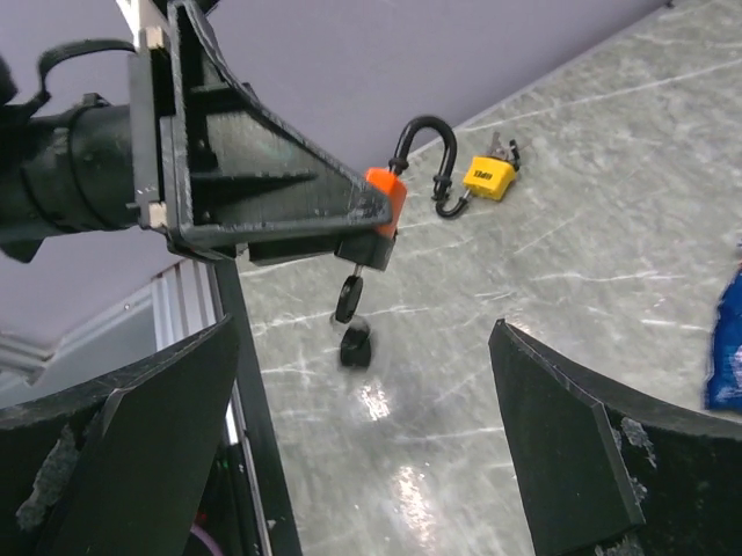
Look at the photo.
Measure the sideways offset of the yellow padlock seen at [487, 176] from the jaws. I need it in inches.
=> Roughly 4.7 inches to the right.
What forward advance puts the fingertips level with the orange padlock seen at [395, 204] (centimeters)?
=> About 7.2 centimeters along the axis.
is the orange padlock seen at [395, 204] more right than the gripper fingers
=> yes
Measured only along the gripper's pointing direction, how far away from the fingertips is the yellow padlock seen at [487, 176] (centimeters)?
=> Approximately 32.1 centimeters.
